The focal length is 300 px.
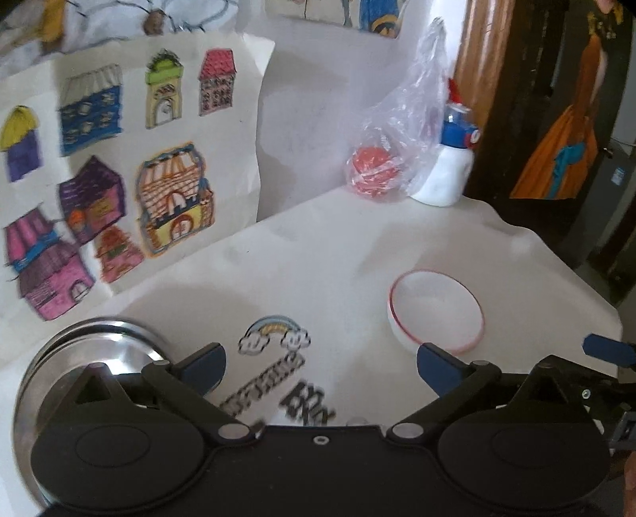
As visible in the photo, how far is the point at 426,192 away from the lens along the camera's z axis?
420mm

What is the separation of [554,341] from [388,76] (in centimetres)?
44.1

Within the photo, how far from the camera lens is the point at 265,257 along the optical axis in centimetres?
31.9

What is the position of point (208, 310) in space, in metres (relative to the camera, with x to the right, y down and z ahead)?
(-0.104, 0.033, 0.261)

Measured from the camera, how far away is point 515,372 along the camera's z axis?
0.236 meters

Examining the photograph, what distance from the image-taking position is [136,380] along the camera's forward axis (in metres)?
0.084

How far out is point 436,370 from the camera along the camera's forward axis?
4.64 inches

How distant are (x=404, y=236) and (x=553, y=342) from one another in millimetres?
234

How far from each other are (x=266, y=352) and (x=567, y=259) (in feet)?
6.929

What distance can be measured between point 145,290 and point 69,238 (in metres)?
0.100

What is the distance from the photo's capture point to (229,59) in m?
0.212

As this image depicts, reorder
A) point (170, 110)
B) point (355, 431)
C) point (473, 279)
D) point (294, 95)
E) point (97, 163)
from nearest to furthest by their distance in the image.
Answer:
point (355, 431) < point (97, 163) < point (170, 110) < point (294, 95) < point (473, 279)

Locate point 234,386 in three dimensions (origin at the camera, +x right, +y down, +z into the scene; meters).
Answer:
(-0.066, 0.087, 0.212)

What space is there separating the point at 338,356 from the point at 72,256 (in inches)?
10.10

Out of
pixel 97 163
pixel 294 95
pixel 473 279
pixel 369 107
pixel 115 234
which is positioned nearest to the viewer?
pixel 97 163

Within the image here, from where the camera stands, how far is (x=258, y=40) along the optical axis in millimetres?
208

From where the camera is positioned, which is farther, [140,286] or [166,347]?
[140,286]

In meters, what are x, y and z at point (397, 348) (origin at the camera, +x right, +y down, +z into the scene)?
(0.068, 0.066, 0.252)

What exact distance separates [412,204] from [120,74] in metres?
0.409

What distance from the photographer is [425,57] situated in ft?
0.901

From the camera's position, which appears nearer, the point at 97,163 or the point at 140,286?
the point at 97,163

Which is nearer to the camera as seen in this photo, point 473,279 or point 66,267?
point 66,267

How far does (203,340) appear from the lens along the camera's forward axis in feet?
0.779
